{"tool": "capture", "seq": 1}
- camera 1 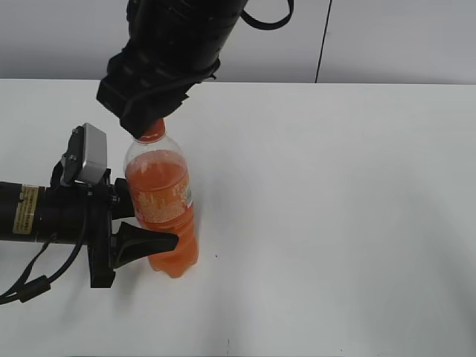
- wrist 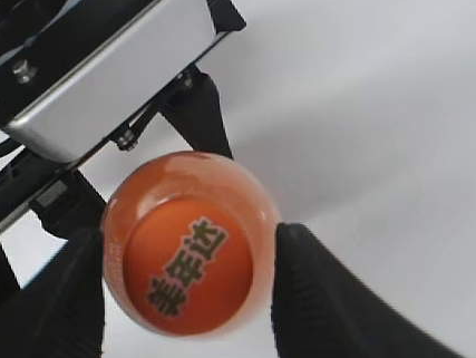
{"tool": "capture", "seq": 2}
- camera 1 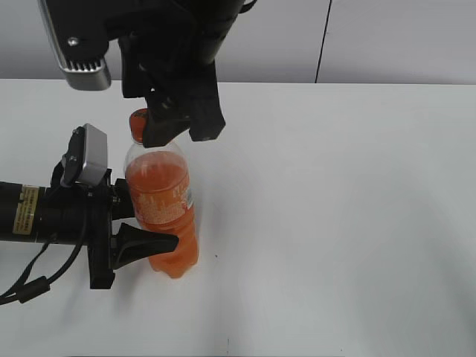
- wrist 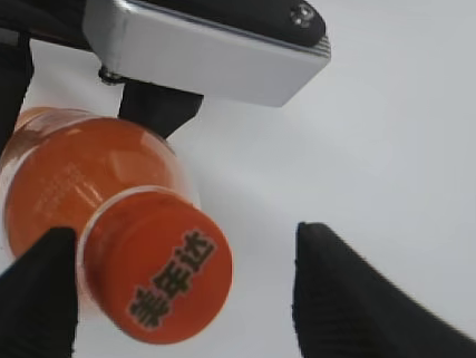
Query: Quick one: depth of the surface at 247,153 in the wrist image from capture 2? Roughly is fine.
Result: about 39cm
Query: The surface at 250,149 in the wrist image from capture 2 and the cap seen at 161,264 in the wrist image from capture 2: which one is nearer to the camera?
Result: the cap seen at 161,264 in the wrist image from capture 2
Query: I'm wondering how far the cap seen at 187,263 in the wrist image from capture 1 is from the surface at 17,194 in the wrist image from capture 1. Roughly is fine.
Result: about 14cm
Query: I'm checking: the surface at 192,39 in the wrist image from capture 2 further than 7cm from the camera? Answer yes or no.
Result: yes
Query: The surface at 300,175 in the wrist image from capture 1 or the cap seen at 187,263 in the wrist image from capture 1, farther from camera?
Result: the surface at 300,175 in the wrist image from capture 1
